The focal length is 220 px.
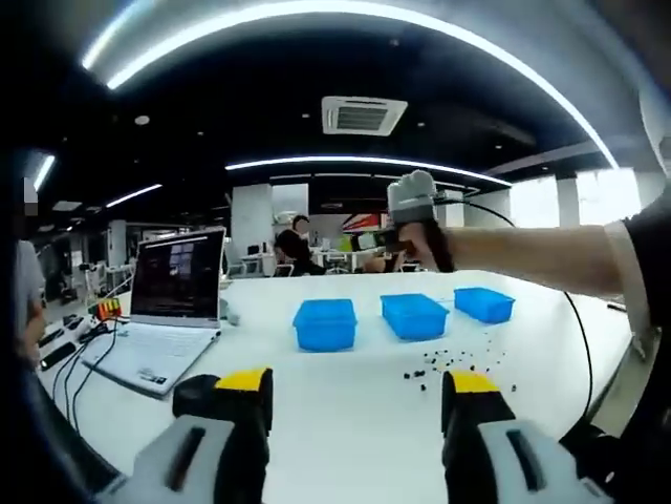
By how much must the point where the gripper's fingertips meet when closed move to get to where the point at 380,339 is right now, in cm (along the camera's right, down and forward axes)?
(6.2, 8.6, 30.9)

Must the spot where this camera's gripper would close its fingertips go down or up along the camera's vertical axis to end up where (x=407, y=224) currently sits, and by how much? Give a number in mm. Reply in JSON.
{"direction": "up", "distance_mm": 119}

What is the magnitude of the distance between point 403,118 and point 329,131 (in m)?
0.993

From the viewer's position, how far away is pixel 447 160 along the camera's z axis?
11.846ft

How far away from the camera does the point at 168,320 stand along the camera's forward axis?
1.319 feet

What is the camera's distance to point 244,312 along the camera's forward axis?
1.980 ft

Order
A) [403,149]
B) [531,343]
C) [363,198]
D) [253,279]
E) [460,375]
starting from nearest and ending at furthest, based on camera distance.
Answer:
[460,375], [531,343], [253,279], [403,149], [363,198]

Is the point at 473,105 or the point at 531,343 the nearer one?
the point at 531,343

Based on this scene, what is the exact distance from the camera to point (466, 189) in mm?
4925

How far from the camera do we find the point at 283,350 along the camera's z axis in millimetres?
388

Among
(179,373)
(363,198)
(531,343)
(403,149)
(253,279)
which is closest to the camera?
(179,373)

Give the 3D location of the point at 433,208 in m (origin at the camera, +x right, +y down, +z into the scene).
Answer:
(0.118, -0.091, 0.290)

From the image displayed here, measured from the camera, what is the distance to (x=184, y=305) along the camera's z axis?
1.371 ft

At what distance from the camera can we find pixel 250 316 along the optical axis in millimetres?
567

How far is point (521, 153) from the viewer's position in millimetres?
2629

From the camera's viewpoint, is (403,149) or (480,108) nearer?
(480,108)

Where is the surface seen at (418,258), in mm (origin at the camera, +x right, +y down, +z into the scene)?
(102, -20, 321)

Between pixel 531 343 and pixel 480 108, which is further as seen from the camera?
pixel 480 108

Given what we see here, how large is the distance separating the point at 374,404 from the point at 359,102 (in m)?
2.535

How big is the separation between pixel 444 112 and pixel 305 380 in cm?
302.2

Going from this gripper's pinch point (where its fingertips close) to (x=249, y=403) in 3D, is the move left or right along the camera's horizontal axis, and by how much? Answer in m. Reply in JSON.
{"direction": "left", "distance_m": 0.038}

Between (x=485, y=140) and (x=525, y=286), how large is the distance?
3018mm

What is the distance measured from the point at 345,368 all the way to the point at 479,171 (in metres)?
5.108

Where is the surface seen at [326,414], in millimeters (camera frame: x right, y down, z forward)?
(-29, 170, 226)

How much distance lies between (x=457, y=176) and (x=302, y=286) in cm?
502.2

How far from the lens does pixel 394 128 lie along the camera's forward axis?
2.605 m

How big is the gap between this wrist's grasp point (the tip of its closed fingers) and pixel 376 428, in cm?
14.8
